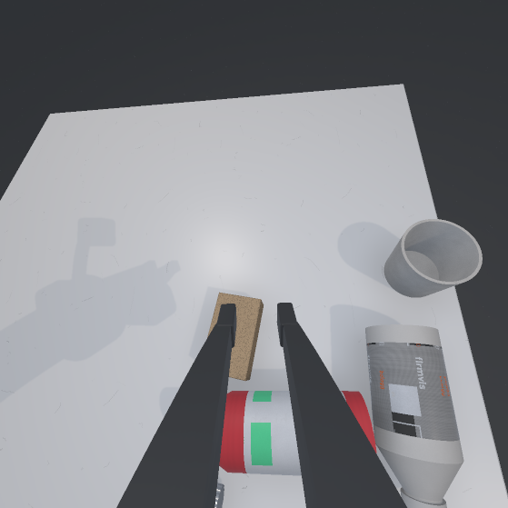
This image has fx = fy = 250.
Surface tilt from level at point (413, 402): 16°
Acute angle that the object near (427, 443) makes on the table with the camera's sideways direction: 85°
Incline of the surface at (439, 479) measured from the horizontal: 35°
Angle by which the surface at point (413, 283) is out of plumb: 4°
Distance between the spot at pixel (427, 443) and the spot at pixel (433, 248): 19.0 cm
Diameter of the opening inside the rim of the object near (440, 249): 6.3 cm
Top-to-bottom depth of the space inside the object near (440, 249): 6.0 cm
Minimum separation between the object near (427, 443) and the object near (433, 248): 3.8 cm
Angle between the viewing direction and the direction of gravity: 25°
